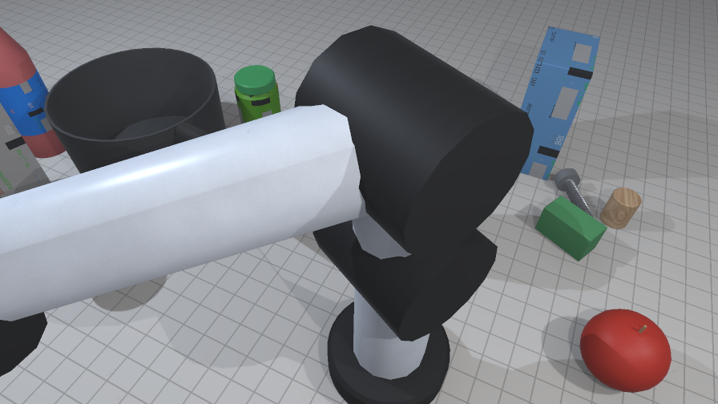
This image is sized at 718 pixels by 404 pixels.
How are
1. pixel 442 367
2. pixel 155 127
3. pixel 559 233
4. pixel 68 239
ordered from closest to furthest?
pixel 68 239, pixel 442 367, pixel 559 233, pixel 155 127

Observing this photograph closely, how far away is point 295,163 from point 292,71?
0.641 meters

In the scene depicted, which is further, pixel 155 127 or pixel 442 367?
pixel 155 127

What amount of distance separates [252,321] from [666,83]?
79.4cm

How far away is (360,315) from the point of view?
38.0 cm

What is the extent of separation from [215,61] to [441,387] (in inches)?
26.43

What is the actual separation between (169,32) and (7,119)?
0.484 metres

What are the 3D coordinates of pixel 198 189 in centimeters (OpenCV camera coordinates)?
(-7.9, -0.6, 23.4)

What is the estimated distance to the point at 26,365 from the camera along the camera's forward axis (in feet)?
1.538

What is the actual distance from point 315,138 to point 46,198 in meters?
0.143

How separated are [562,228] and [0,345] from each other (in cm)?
53.2

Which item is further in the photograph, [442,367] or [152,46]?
[152,46]

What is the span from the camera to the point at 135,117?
2.350 ft

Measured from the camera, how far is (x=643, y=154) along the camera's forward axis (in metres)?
0.700

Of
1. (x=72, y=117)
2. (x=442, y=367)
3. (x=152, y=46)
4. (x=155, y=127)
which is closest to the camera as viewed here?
(x=442, y=367)

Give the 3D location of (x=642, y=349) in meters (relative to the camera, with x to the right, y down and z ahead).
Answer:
(0.248, 0.130, 0.419)

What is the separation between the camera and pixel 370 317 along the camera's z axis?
0.365 meters

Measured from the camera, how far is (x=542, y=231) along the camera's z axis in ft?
1.934

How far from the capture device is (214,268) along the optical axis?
550 mm

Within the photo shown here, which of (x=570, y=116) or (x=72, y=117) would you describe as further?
(x=72, y=117)

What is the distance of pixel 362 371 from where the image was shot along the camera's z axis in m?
0.435

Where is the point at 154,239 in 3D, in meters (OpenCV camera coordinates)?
(-0.102, 0.019, 0.238)

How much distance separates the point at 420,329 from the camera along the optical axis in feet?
1.068
